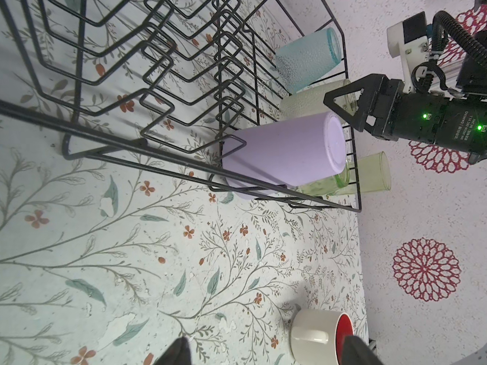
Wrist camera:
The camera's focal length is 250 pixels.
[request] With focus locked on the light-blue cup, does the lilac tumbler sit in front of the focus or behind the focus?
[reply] In front of the focus
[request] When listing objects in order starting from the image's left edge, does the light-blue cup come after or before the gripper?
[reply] After
